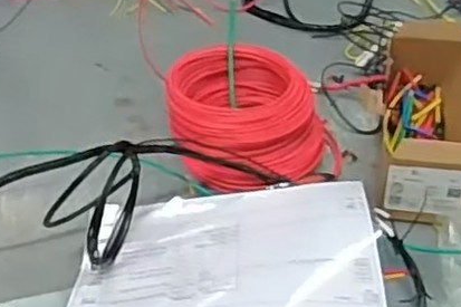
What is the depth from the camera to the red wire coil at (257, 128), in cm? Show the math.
Edge pixels: (167, 118), (323, 119)
Physical size across the view ≈ 18.4 cm
Apparent size = √((323 - 167)² + (119 - 118)²) = 156 px
Focal length ≈ 740 px
Depth = focal length · physical size / apparent size = 740 · 18.4 / 156 = 87.3 cm
